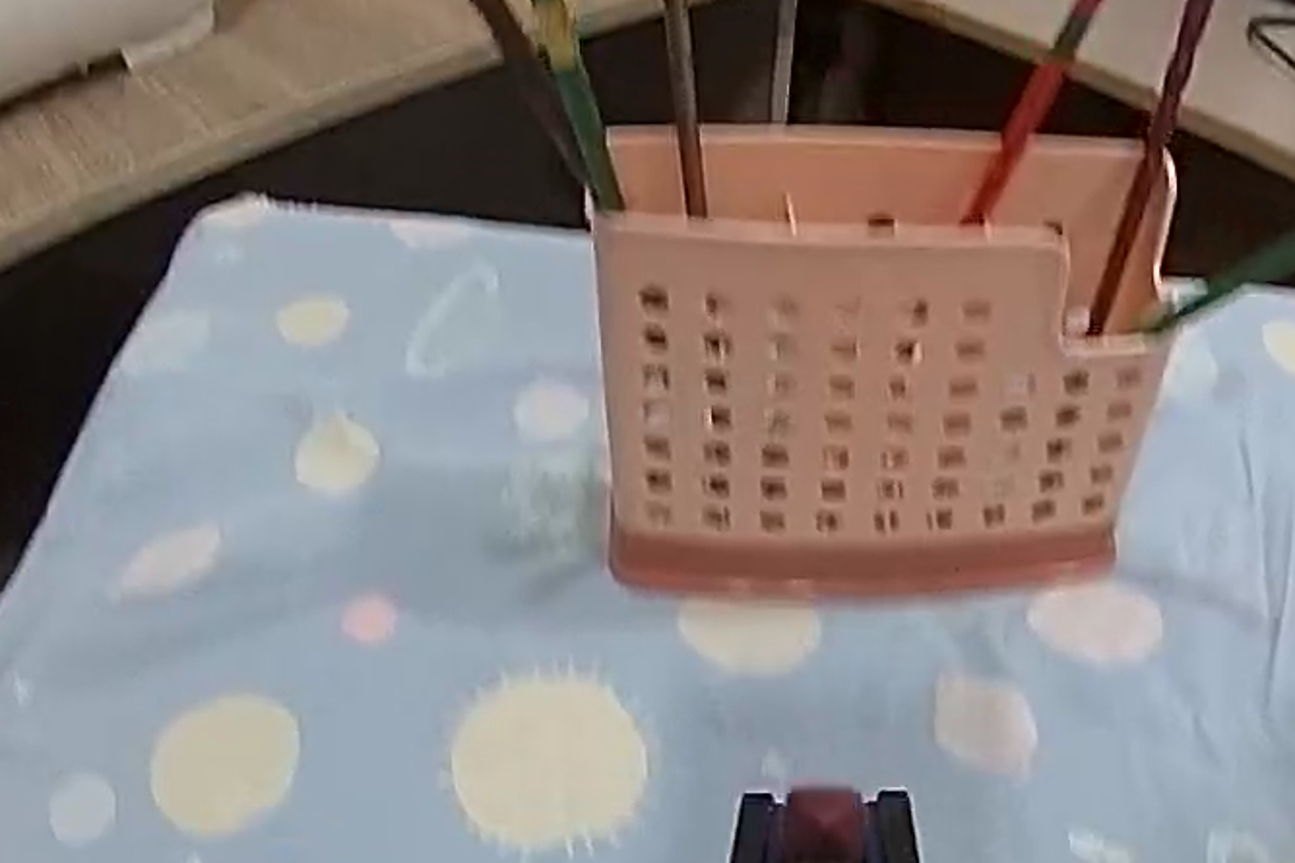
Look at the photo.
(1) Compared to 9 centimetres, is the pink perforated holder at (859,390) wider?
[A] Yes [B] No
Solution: A
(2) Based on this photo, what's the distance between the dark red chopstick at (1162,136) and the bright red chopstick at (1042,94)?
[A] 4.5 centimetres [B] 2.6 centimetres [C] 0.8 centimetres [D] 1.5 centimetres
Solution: A
